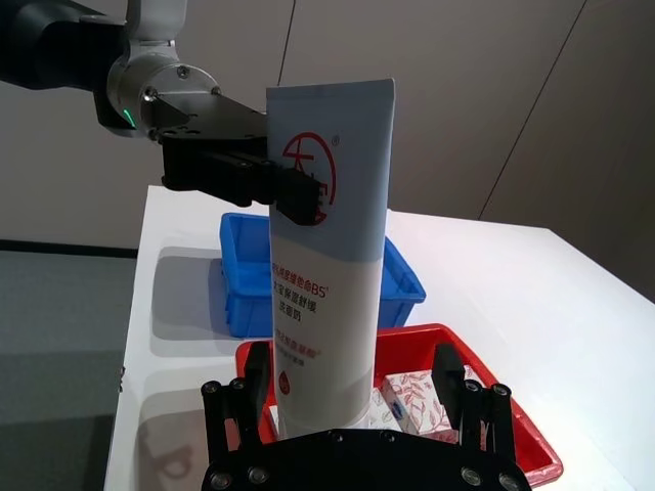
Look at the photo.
The 3D distance between point (620, 145) and point (28, 141) comes to 2.29 metres.
The picture puts point (620, 145) at a depth of 1.76 metres.
From the lens, point (28, 141) is about 1.24 metres away.
The distance from the camera to point (443, 81) comes out to 1.41 metres.
